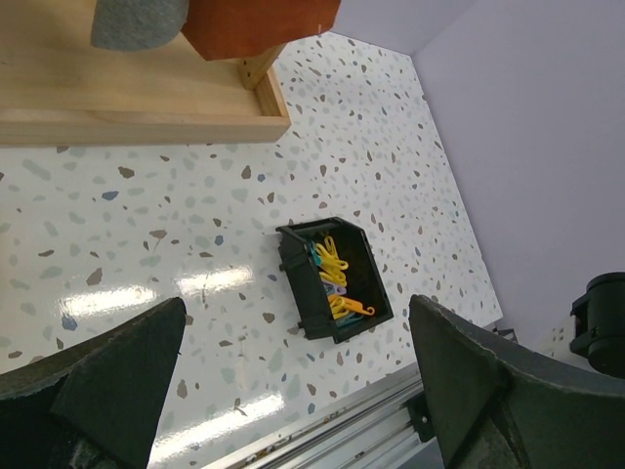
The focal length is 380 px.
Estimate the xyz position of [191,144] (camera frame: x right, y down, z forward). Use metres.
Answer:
(-0.184, -0.135, 0.550)

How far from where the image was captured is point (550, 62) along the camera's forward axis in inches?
30.23

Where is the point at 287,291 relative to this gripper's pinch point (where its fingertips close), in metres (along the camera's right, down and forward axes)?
(-0.038, 0.056, 0.421)

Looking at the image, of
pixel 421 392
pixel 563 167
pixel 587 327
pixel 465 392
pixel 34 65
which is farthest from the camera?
pixel 563 167

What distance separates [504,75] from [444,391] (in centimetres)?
91.7

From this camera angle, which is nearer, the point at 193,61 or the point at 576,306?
the point at 576,306

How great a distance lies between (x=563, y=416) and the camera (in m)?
0.058

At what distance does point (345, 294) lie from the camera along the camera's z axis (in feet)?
2.023

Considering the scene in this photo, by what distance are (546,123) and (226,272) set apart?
716 millimetres

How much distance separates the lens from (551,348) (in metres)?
0.438

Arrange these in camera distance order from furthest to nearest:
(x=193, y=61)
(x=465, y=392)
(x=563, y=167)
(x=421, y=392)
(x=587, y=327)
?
(x=563, y=167), (x=421, y=392), (x=193, y=61), (x=587, y=327), (x=465, y=392)

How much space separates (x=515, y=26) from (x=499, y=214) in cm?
40.6

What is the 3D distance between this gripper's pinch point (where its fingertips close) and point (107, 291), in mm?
367

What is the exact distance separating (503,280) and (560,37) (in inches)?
20.49

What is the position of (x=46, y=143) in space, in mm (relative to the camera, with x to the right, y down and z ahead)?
(-314, -109, 434)

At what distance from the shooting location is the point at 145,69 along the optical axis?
0.536 m

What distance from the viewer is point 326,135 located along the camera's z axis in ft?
2.370

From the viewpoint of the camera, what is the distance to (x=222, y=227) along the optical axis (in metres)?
0.539

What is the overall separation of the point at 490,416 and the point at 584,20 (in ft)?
2.987

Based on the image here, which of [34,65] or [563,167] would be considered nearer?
[34,65]

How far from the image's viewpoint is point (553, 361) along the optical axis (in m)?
0.084

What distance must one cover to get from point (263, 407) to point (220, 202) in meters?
0.286

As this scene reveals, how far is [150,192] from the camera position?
49.3 centimetres

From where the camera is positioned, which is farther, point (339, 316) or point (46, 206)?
point (339, 316)

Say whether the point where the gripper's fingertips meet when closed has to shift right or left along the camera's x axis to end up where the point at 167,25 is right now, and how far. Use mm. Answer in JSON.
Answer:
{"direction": "left", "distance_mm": 123}

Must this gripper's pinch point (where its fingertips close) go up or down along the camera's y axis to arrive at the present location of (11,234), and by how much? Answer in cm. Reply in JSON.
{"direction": "up", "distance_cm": 2.8}

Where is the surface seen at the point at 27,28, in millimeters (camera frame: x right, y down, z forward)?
(-355, -255, 461)
